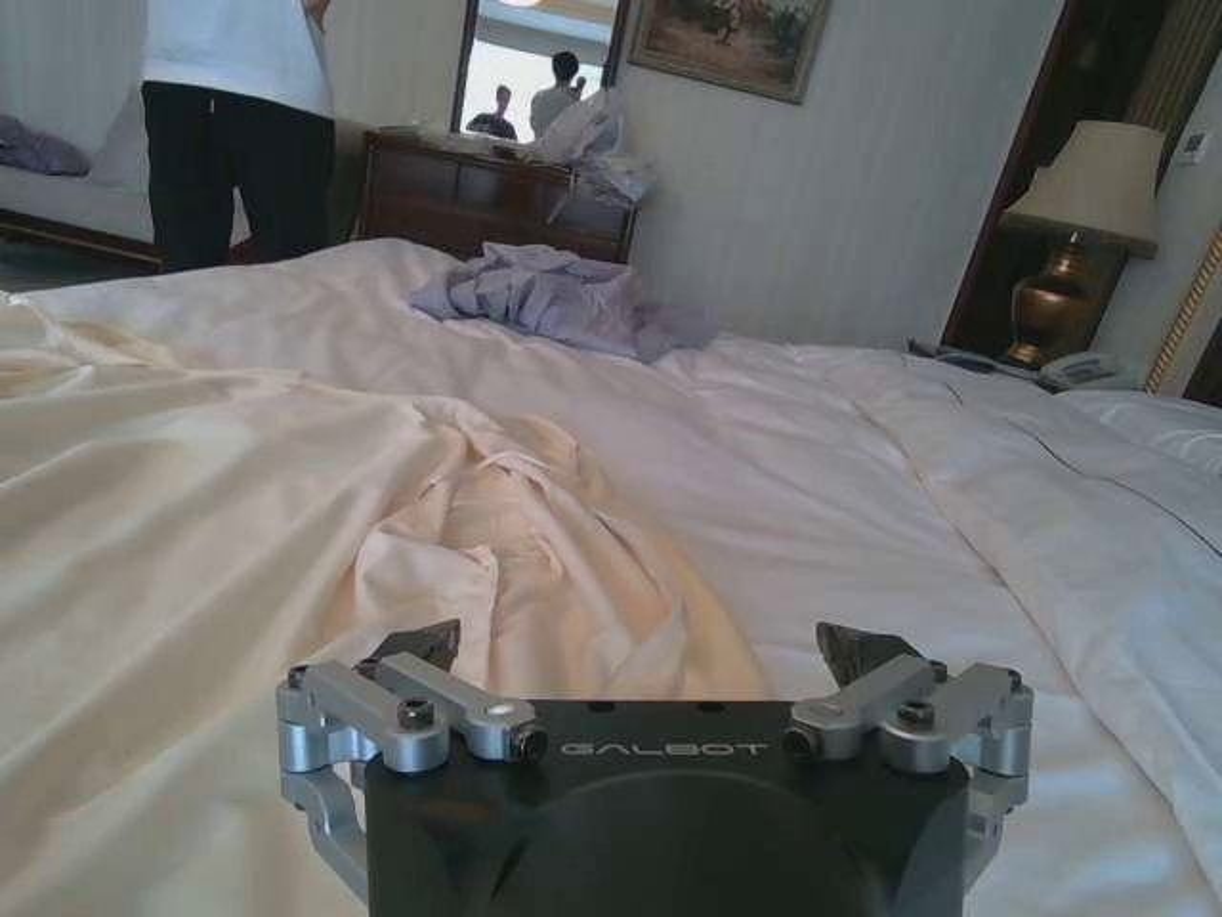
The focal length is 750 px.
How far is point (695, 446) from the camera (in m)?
0.812
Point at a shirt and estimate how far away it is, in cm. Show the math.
Pixel: (256, 48)
Edge pixels: (146, 58), (323, 58)
Size in the image = 323 - 146 = 177 px
True size ~ 33.5 cm
Depth = focal length * true size / size in the image = 750 * 33.5 / 177 = 141.9 cm
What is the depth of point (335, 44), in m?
3.319
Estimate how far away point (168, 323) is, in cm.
81.6
